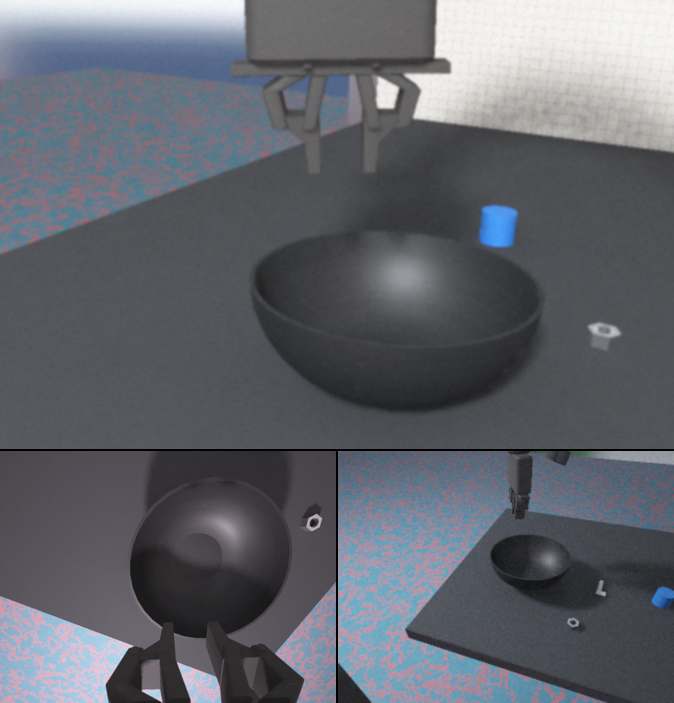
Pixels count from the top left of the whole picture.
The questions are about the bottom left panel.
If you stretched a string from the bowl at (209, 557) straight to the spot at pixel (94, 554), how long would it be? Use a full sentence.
A straight line from the bowl at (209, 557) to the spot at pixel (94, 554) would be 15.6 centimetres long.

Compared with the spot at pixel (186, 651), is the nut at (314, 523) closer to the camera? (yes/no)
yes

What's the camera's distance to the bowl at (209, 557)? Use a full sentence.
Looking through the camera, the bowl at (209, 557) is about 23.3 centimetres away.

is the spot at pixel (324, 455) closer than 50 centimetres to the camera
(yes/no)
yes

